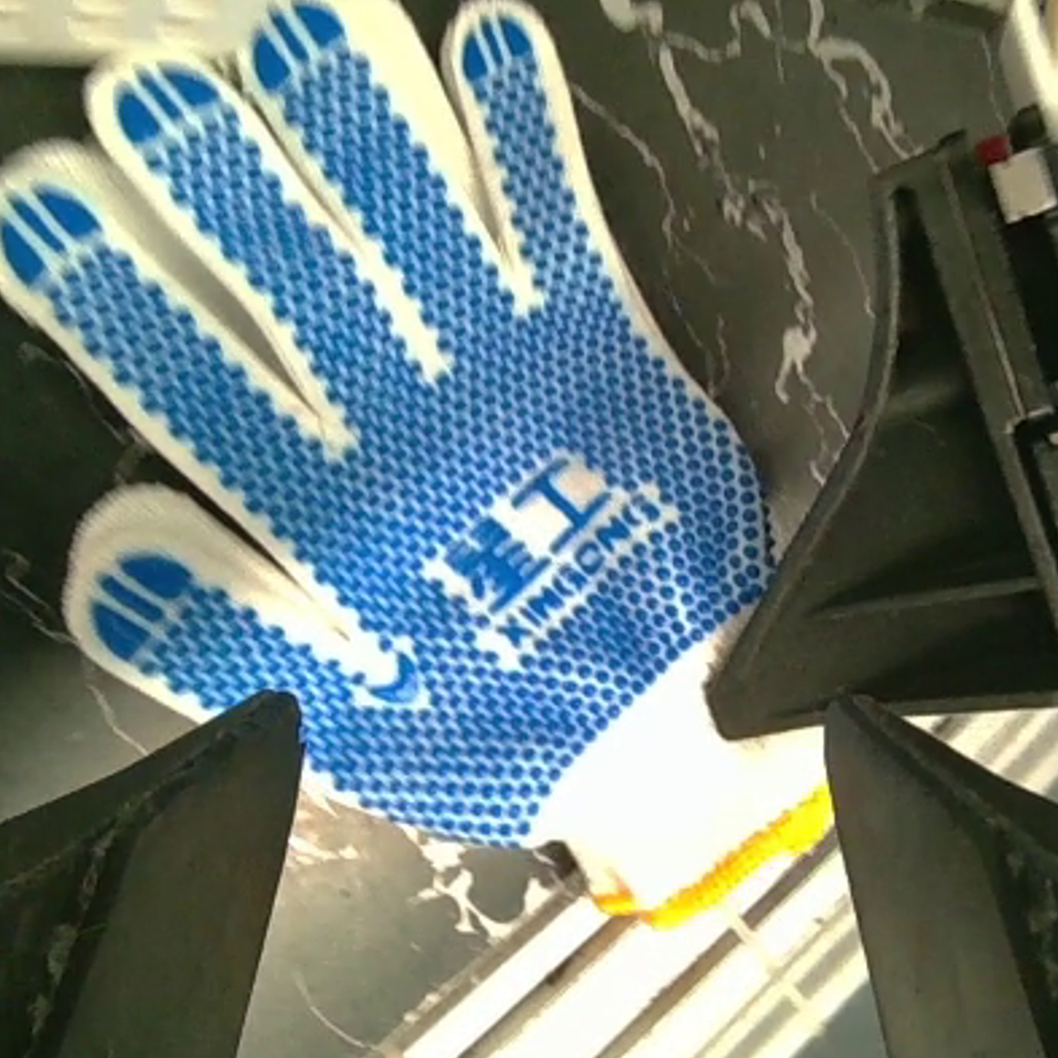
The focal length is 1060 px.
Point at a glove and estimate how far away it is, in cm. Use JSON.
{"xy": [337, 281], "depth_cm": 21.7}
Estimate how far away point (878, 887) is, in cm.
12.5
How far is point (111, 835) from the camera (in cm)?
9.2
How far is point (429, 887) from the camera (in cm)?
25.7
